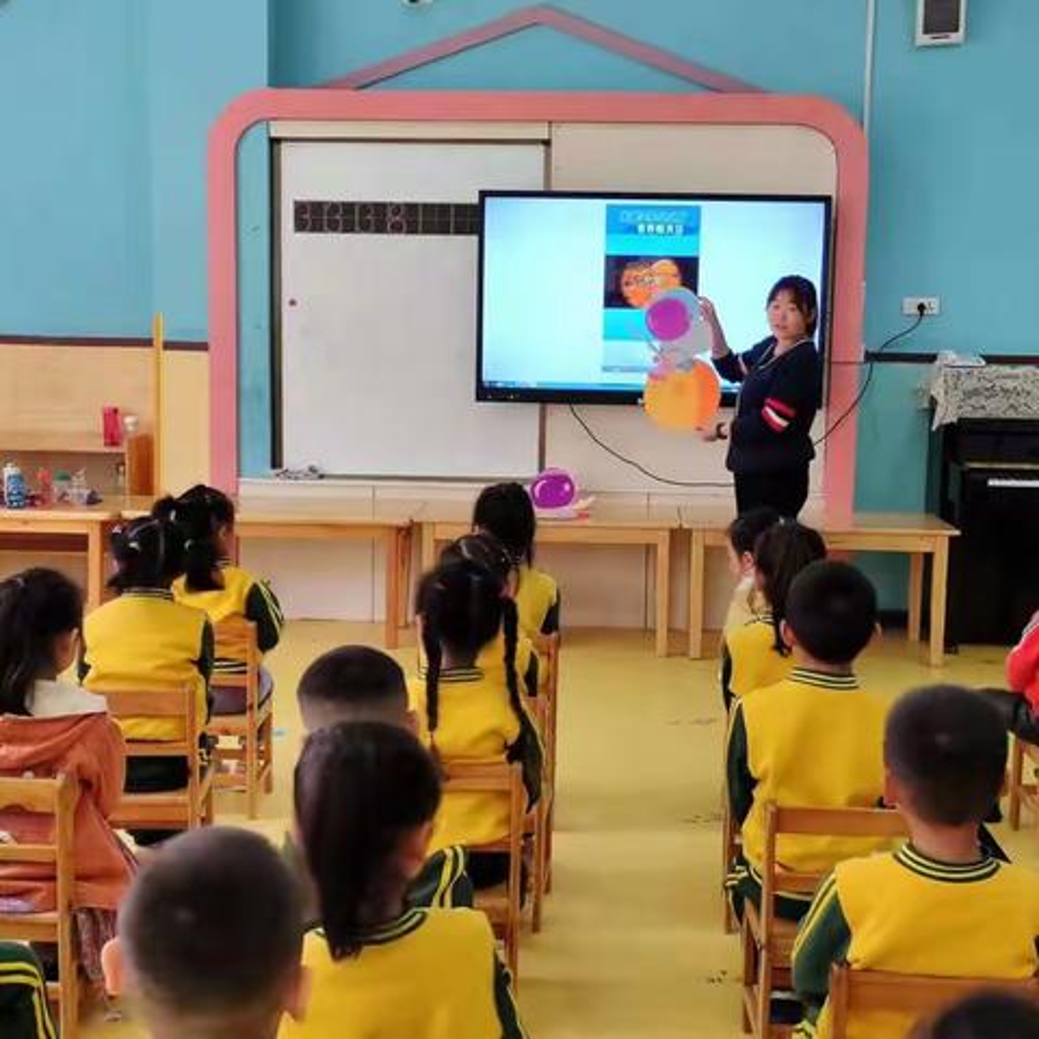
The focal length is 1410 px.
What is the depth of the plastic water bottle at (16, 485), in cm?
603.5
